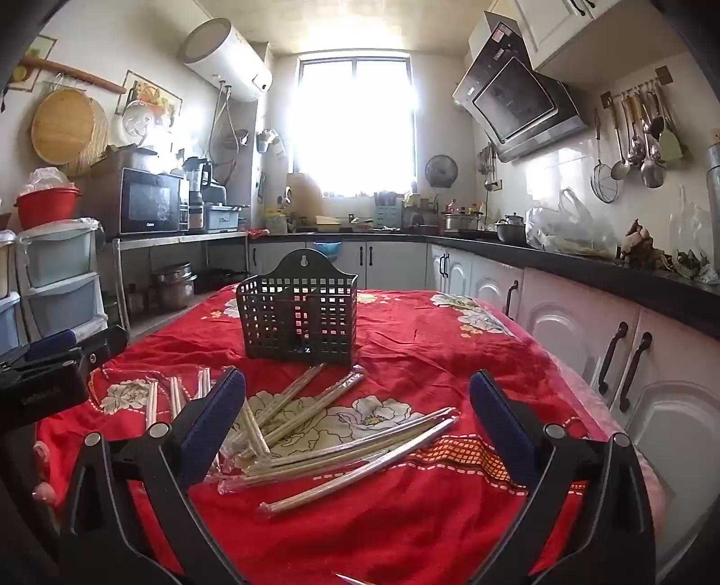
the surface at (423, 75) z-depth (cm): 202.2
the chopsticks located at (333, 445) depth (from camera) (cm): 23.8
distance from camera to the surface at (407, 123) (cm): 221.7
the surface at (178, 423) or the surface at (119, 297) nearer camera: surface at (178, 423)
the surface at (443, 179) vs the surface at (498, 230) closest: surface at (498, 230)
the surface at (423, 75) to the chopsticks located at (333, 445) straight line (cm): 300.2
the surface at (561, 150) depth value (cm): 94.8
